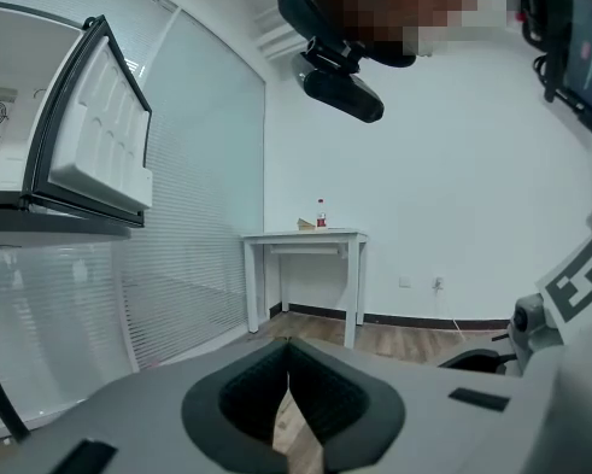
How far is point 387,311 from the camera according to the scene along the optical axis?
132.1 centimetres

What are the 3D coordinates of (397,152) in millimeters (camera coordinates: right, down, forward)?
(828, -692, 1333)

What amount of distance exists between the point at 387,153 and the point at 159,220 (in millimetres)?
1656

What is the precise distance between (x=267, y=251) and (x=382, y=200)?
1032mm

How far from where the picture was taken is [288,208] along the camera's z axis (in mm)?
1686

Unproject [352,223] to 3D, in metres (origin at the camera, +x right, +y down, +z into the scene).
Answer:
(0.462, -0.110, 1.466)

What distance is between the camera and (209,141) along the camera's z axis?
1.042 metres

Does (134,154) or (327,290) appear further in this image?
(327,290)

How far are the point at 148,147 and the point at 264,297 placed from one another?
1.319 metres

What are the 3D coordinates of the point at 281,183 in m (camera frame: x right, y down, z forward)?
(-0.136, -0.511, 1.719)

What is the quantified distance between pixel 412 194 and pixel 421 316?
948 millimetres

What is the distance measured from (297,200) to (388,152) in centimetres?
88.8

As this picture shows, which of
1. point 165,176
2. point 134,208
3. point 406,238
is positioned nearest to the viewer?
point 134,208

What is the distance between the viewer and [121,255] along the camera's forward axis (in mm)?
598

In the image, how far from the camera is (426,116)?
1229 mm

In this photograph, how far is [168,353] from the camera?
0.727 meters

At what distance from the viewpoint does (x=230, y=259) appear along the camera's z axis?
1193mm

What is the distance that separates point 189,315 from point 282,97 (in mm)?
2248

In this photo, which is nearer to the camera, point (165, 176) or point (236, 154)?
point (165, 176)

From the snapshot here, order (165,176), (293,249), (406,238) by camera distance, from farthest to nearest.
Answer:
1. (406,238)
2. (293,249)
3. (165,176)

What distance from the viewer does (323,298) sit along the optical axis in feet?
5.105

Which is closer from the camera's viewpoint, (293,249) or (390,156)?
(293,249)

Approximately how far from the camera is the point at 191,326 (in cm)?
88.2
